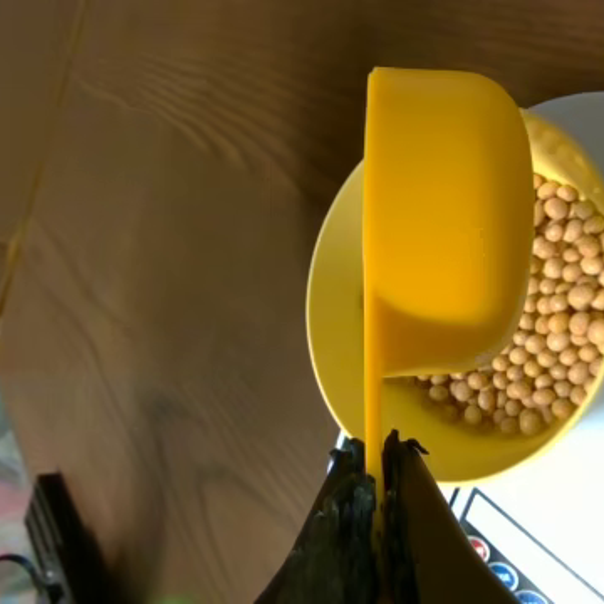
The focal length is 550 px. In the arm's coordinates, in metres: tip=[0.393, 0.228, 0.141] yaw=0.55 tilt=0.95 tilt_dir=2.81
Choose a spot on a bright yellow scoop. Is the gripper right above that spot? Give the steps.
Bright yellow scoop: pixel (447, 153)
Going straight down, the gripper lands at: (598, 473)
Offset right in the image ≈ 0.021 m, ignoring height (the point only appears left of the landing spot because of the viewpoint)
Offset up in the image ≈ 0.059 m
Image right, in the arm's axes = (cos(yaw), sin(yaw)) = (cos(0.55), sin(0.55)) = (0.853, 0.523)
Image up, in the arm's axes = (-sin(yaw), cos(yaw)) = (-0.523, 0.853)
Move = offset right × image right + offset up × image up = 0.021 × (0.853, 0.523) + 0.059 × (-0.523, 0.853) = (-0.013, 0.061) m
Target = tip + move = (0.393, 0.228) + (-0.013, 0.061) = (0.380, 0.289) m
Distance to move = √((-0.013)² + 0.061²) = 0.062 m
Lined up (within 0.02 m)? 0.062 ≥ 0.02, so no
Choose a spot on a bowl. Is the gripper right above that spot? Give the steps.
Bowl: pixel (473, 455)
Going straight down, the gripper lands at: (598, 473)
Offset right in the image ≈ -0.027 m
Offset up in the image ≈ 0.005 m
Image right, in the arm's axes = (cos(yaw), sin(yaw)) = (cos(0.55), sin(0.55)) = (0.853, 0.523)
Image up, in the arm's axes = (-sin(yaw), cos(yaw)) = (-0.523, 0.853)
Move = offset right × image right + offset up × image up = -0.027 × (0.853, 0.523) + 0.005 × (-0.523, 0.853) = (-0.026, -0.010) m
Target = tip + move = (0.393, 0.228) + (-0.026, -0.010) = (0.367, 0.218) m
Distance to move = √((-0.026)² + (-0.010)²) = 0.028 m
Lined up (within 0.02 m)? 0.028 ≥ 0.02, so no
